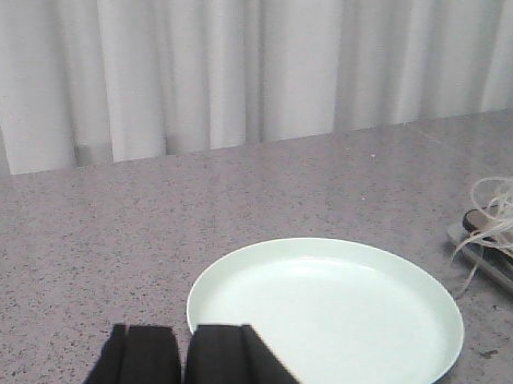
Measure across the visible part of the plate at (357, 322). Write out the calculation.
Physical size ~ 17.9 cm
Edges: (228, 254), (440, 376)
Apparent size = sqrt((440 - 228)**2 + (376 - 254)**2) = 245 px
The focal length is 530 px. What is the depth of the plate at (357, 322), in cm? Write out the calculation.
Distance = focal length * physical size / apparent size = 530 * 17.9 / 245 = 38.7 cm
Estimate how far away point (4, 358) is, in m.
0.38
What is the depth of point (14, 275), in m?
0.47
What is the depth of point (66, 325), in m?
0.41
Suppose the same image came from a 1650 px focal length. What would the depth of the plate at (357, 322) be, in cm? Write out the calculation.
Distance = focal length * physical size / apparent size = 1650 * 17.9 / 245 = 120.6 cm
